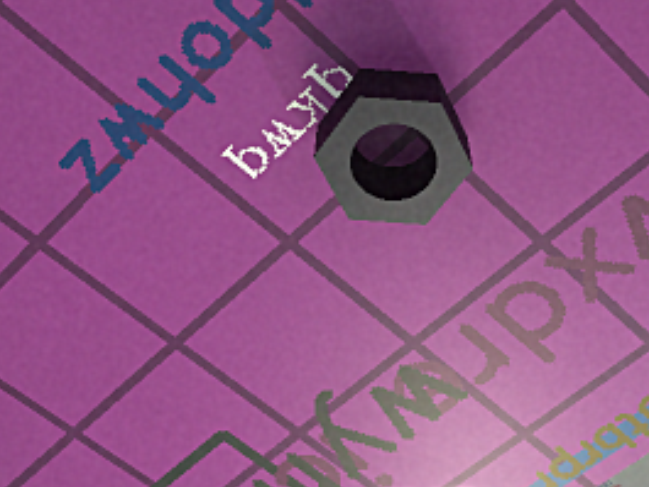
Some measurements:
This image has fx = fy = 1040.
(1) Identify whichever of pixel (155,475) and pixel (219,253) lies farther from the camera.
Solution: I'd go with pixel (155,475).
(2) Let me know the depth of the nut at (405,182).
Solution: About 251 mm from the camera.
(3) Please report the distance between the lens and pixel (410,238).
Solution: Depth: 270 mm.
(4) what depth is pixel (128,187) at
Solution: Pixel (128,187) sits about 266 mm away.
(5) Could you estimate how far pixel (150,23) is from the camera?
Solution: Its depth is about 242 mm.
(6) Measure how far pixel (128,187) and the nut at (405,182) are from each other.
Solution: About 71 mm, straight-line.
